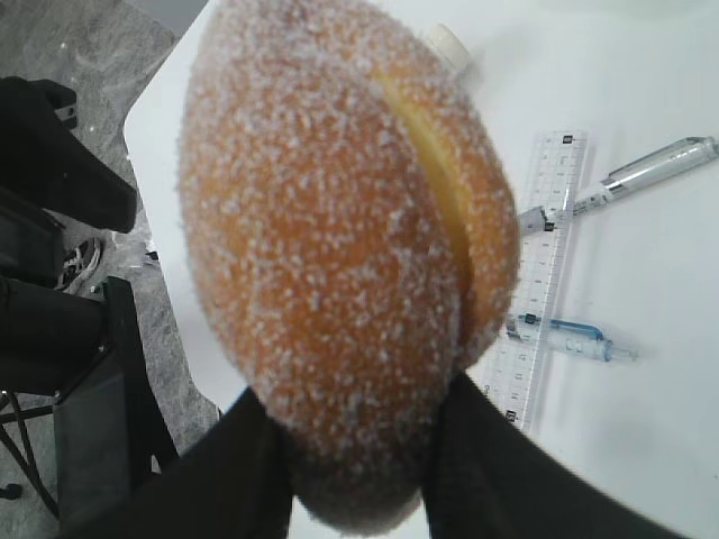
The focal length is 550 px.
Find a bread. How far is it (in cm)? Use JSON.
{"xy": [348, 207], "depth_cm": 7.5}
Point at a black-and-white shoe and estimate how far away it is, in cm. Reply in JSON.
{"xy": [81, 263], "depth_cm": 208.6}
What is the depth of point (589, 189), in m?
0.295
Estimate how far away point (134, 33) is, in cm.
228.3
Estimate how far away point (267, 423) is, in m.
0.087
